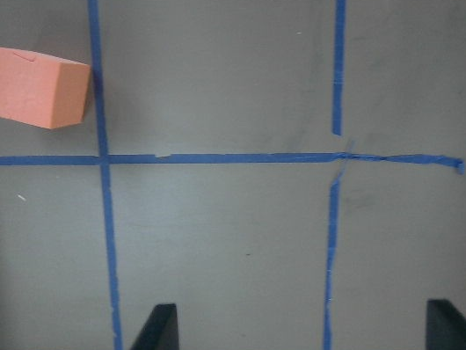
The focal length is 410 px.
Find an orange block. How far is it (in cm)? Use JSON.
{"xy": [35, 88], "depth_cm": 35.6}
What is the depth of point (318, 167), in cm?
43.1
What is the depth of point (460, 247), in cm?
44.8
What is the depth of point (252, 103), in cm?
41.7
